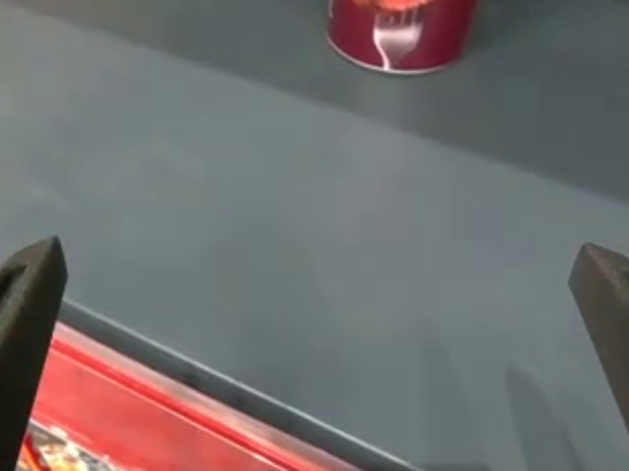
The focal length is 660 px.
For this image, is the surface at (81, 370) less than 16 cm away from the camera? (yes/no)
No.
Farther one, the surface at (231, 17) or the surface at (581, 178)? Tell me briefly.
Farther: the surface at (231, 17)
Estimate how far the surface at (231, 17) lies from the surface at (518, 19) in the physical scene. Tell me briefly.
roughly 16.9 cm
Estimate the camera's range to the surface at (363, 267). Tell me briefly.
Maybe 25.9 cm.
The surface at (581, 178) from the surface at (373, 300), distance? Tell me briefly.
Around 12.5 cm, point to point.
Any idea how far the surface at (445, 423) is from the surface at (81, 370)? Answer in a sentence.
My estimate is 12.2 cm.
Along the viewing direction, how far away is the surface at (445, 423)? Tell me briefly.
Looks like 21.4 cm.
